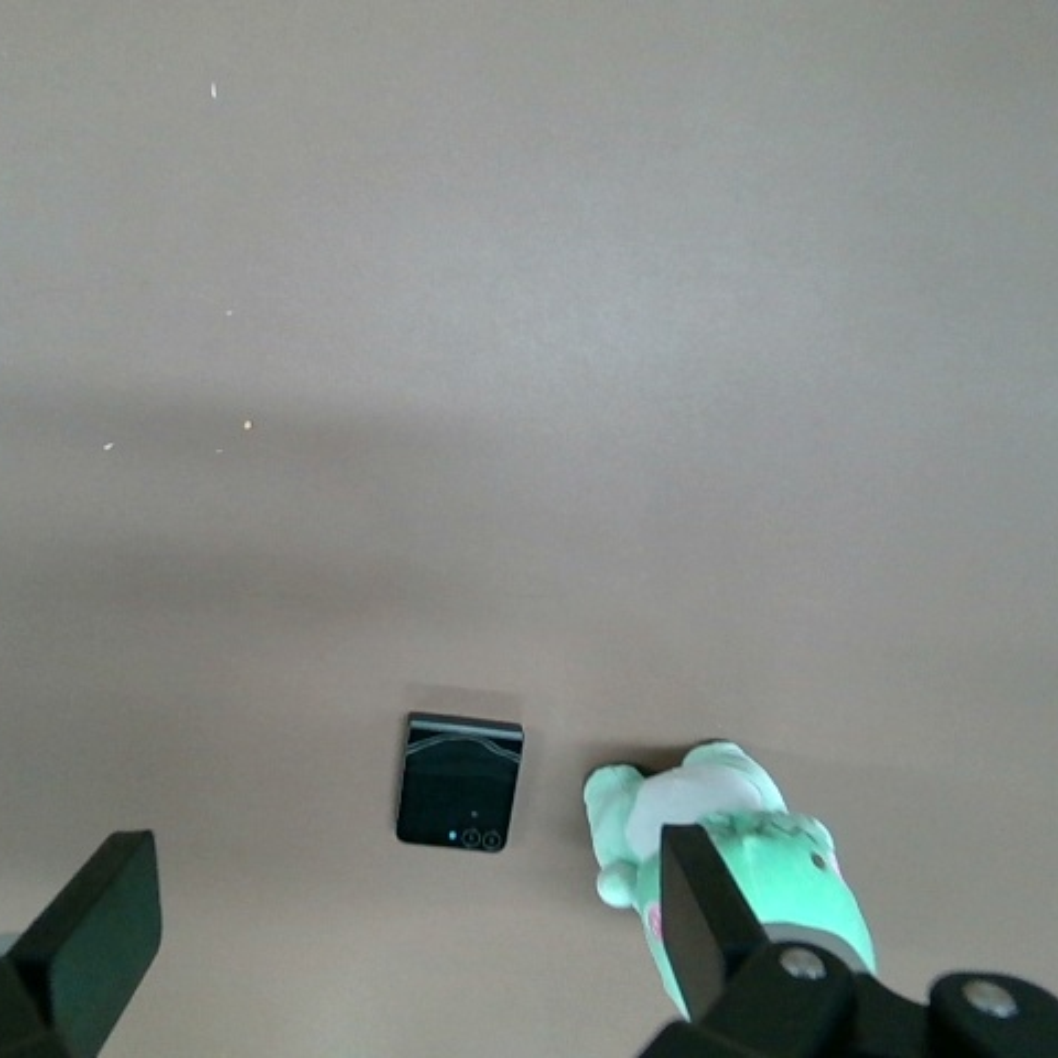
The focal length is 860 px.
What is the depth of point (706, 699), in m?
0.528
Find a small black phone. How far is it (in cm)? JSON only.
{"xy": [457, 759], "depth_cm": 52.0}
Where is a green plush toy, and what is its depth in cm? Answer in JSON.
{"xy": [781, 860], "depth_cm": 37.7}
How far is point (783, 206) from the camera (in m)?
0.468
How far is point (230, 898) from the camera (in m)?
0.549
